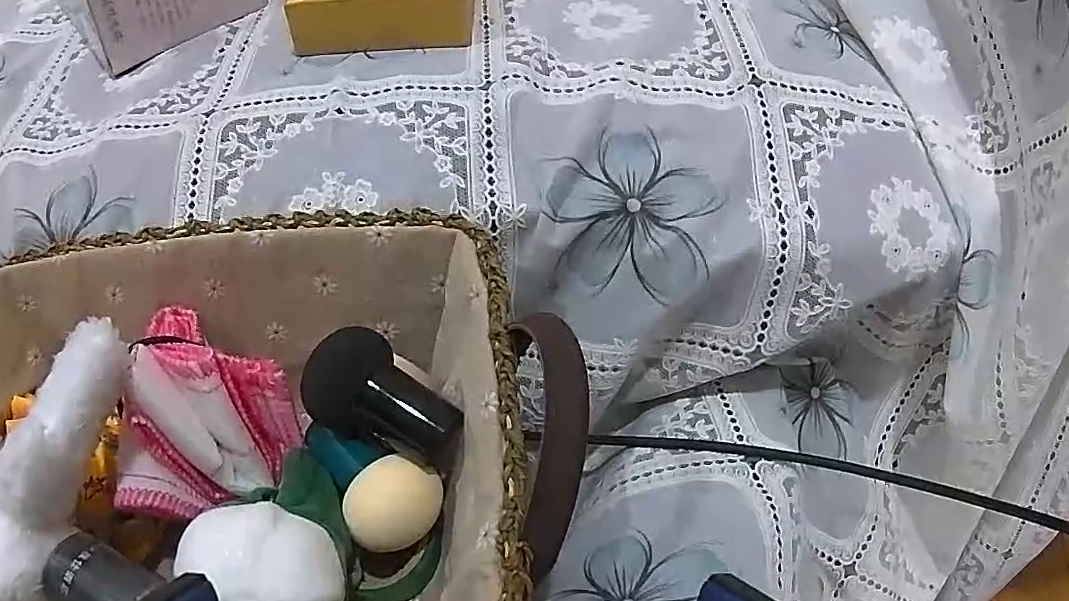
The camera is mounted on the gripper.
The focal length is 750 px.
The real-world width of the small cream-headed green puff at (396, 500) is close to 3.1 centimeters.
